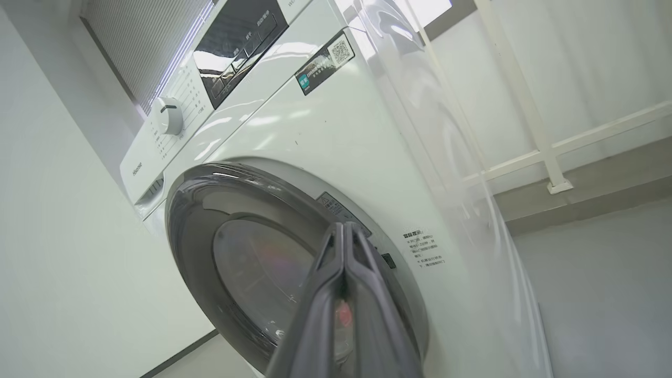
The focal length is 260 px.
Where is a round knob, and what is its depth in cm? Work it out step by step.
Location: (168, 116)
Endpoints: (168, 97), (168, 134)
Apparent size = 134 - 97 = 37 px
Real size ≈ 4.3 cm
Depth = focal length · real size / apparent size = 260 · 4.3 / 37 = 30.2 cm
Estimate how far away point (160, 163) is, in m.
0.364
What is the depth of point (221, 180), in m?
0.287
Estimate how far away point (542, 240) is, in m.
0.869
